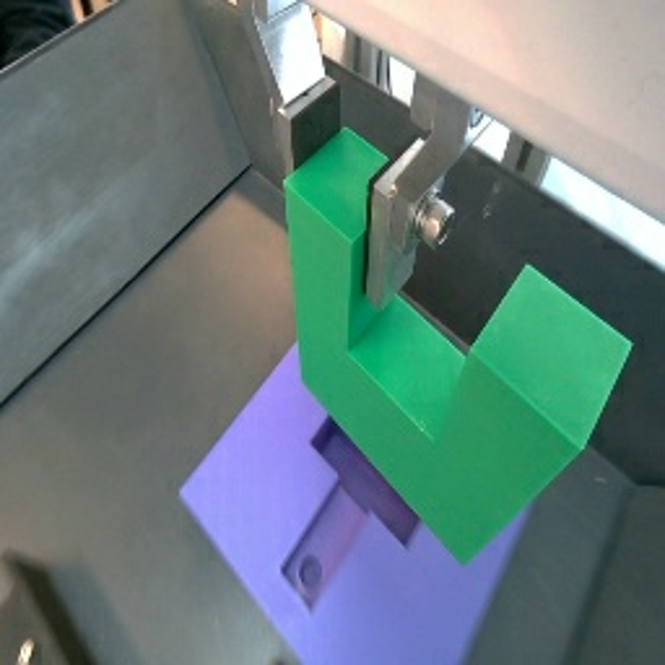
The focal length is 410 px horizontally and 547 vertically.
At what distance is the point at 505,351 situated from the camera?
0.102 meters

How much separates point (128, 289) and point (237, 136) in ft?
0.711

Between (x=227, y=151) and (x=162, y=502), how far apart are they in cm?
35.5

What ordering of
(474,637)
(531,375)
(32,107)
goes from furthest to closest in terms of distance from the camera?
(32,107) > (474,637) > (531,375)

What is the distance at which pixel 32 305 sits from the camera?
1.471 ft

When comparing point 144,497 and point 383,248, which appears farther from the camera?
point 144,497

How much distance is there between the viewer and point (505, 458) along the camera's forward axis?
114 mm

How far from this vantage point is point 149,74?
505 millimetres

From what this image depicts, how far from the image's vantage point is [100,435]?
1.383 feet

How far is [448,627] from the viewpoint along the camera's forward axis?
296 mm

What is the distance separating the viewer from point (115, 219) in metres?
0.491

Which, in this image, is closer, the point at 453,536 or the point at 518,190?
the point at 453,536

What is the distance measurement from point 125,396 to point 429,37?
446 mm

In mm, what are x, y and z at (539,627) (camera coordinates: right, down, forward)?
(182, 188, 341)

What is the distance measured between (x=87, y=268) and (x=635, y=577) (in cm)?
59.5

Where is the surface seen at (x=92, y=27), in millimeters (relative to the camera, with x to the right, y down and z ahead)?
(-275, -270, 474)

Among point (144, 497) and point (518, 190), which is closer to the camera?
point (518, 190)

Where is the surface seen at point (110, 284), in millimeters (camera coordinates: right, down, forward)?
(-260, -44, 489)

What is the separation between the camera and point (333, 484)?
34.3 cm

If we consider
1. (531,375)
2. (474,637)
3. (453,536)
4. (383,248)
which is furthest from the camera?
(474,637)

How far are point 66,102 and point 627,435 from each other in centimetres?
64.0

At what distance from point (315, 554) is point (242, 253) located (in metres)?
0.297

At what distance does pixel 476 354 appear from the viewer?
103mm
